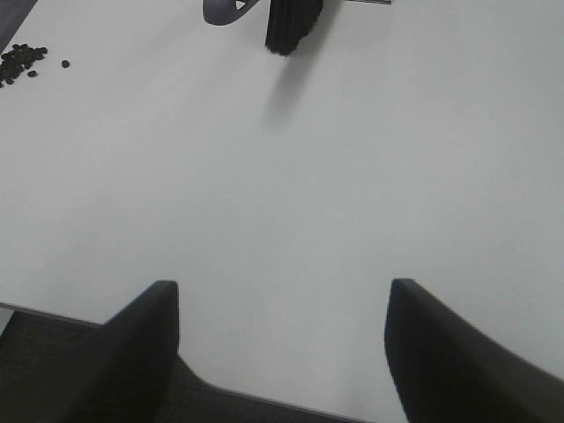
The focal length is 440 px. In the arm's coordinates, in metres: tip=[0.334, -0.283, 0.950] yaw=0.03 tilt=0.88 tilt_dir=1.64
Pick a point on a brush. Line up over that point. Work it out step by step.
Brush: at (286, 22)
Going straight down, the gripper lands at: (290, 396)
Error right in the image ≈ 0.003 m
Error up in the image ≈ 0.379 m
Image right, in the arm's axes = (cos(yaw), sin(yaw)) = (cos(0.03), sin(0.03)) = (1.000, 0.030)
Image up, in the arm's axes = (-sin(yaw), cos(yaw)) = (-0.030, 1.000)
Move = error right · image right + error up · image up = 0.003 · (1.000, 0.030) + 0.379 · (-0.030, 1.000) = (-0.008, 0.379) m
Goal = tip + move = (0.334, -0.283) + (-0.008, 0.379) = (0.326, 0.096) m
Length of the move = √((-0.008)² + 0.379²) = 0.379 m
Lined up to begin with (within 0.02 m)? 0.379 ≥ 0.02, so no
